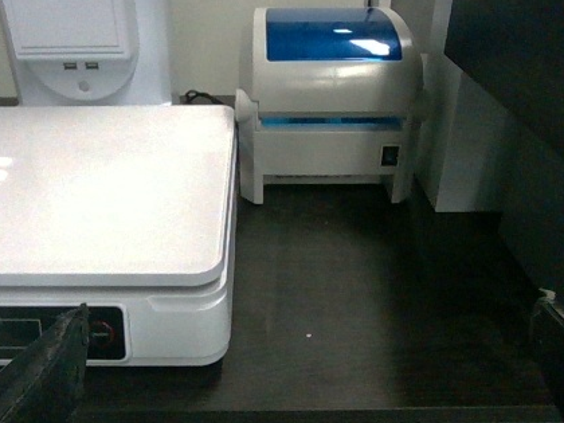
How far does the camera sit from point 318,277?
1.531 ft

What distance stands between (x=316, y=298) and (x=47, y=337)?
1.192 feet

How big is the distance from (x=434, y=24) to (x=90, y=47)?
1.175 ft

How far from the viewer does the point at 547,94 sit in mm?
303

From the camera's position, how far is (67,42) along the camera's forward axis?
556mm

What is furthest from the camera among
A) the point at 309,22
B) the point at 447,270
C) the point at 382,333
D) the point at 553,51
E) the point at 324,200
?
the point at 324,200

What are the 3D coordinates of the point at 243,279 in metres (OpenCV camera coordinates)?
(-0.033, 0.058, 0.459)

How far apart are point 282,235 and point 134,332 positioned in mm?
214

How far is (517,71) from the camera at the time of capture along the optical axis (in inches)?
13.28

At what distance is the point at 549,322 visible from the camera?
93 mm

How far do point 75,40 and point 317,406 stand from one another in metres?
0.440

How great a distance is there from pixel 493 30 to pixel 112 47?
38.0cm

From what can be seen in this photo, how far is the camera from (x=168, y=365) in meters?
0.348

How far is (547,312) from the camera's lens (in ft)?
0.313

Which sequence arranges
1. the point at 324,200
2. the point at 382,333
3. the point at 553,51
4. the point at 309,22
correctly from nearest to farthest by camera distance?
the point at 553,51 → the point at 382,333 → the point at 309,22 → the point at 324,200

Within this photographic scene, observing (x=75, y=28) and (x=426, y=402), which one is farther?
(x=75, y=28)

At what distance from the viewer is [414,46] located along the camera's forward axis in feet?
1.709

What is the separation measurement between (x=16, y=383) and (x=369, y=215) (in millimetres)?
495

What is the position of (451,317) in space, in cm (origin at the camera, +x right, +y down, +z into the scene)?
(13.1, 8.2, 42.7)

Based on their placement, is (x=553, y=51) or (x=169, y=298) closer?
(x=553, y=51)

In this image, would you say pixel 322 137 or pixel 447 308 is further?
pixel 322 137

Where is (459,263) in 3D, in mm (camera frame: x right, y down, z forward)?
(156, 46, 487)

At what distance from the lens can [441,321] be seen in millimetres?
423
